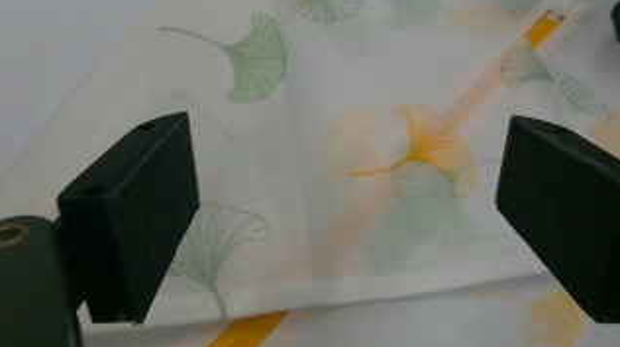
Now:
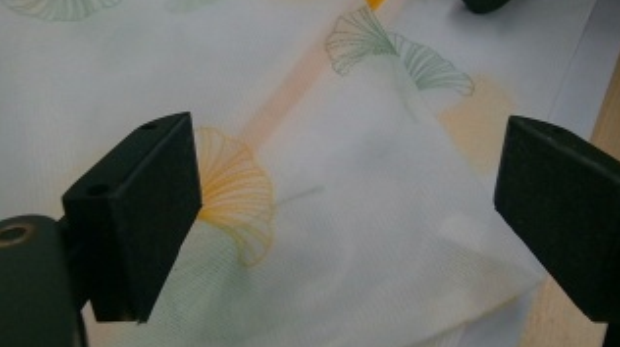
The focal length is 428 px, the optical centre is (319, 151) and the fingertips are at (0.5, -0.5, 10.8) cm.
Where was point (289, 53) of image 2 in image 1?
[474, 69]
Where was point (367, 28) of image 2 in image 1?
[531, 60]
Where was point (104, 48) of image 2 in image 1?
[347, 44]
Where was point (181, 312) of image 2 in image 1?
[413, 217]
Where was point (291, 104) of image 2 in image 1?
[478, 103]
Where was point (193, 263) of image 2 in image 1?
[421, 188]
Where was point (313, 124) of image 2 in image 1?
[495, 118]
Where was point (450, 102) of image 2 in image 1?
[590, 124]
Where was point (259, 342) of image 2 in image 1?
[467, 246]
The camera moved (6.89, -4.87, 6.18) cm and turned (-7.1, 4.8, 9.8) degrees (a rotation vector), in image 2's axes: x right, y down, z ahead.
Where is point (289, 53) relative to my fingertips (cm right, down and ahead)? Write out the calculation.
Same point in image 1: (474, 69)
Lens distortion: small
Without the rotation = (474, 69) rotated by (7.1, -4.8, -9.8) degrees = (419, -7)
Shift in x = 419 - 289 = 130 px
Pixels from centre = 419 - 319 = 100 px
Depth = (focal length × move right - pixels from centre × move ahead) / shift = (428 × 6.89 - 100 × 6.18) / 130 = (2948.92 - 618) / 130 = 2330.92 / 130 = 17.9 cm
Right of the camera = (x - centre x) × depth / focal length = (289 - 319) × 17.9 / 428 = -1.3 cm
Down from the camera = (y - centre y) × depth / focal length = (53 - 151) × 17.9 / 428 = -4.1 cm
From the fingertips = (right, down, depth) - fingertips = (-1.3, -4.1, 17.9) - (0.5, -0.5, 10.8) = (-1.8, -3.6, 7.1) cm
Is that point where the fingertips would close? no
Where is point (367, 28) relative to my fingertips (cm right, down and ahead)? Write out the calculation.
Same point in image 1: (531, 60)
Lens distortion: small
Without the rotation = (531, 60) rotated by (7.1, -4.8, -9.8) degrees = (473, -25)
Shift in x = 473 - 367 = 106 px
Pixels from centre = 473 - 319 = 154 px
Depth = (focal length × move right - pixels from centre × move ahead) / shift = (428 × 6.89 - 154 × 6.18) / 106 = (2948.92 - 951.72) / 106 = 1997.2 / 106 = 18.8 cm
Right of the camera = (x - centre x) × depth / focal length = (367 - 319) × 18.8 / 428 = 2.1 cm
Down from the camera = (y - centre y) × depth / focal length = (28 - 151) × 18.8 / 428 = -5.4 cm
From the fingertips = (right, down, depth) - fingertips = (2.1, -5.4, 18.8) - (0.5, -0.5, 10.8) = (1.6, -4.9, 8.0) cm
Is that point where the fingertips would close? no
